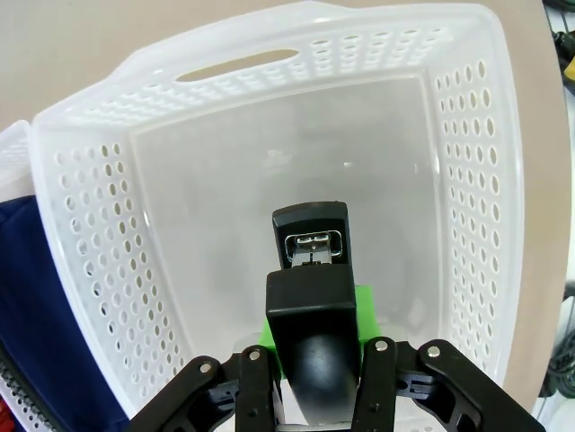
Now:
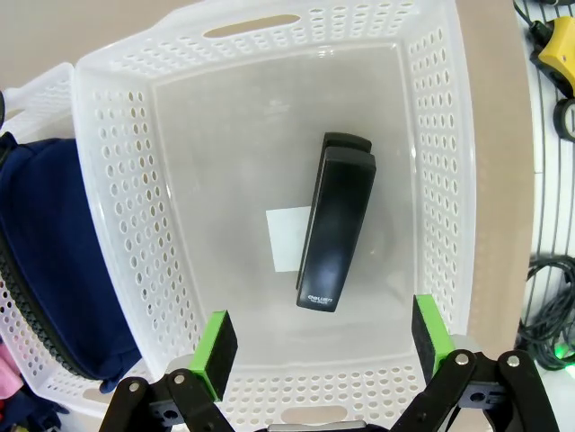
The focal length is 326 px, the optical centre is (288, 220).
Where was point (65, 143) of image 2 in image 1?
hidden
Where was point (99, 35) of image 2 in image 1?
[71, 73]
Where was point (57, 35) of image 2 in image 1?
[30, 73]
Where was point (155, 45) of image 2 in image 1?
[120, 96]
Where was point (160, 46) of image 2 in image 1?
[126, 96]
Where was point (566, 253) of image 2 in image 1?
out of view
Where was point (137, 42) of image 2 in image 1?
[95, 95]
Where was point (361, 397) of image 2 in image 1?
out of view
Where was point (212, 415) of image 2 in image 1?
on the gripper
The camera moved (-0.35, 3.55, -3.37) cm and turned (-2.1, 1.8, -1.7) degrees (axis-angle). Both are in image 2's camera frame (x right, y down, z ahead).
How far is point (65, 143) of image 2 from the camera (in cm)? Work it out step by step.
Same point in image 1: hidden, so can't triangulate
Depth by eye ≈ 21.4 cm
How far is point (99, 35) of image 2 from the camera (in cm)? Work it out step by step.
Same point in image 1: (71, 73)
Lens distortion: too large to triangulate
Depth by eye ≈ 21.1 cm
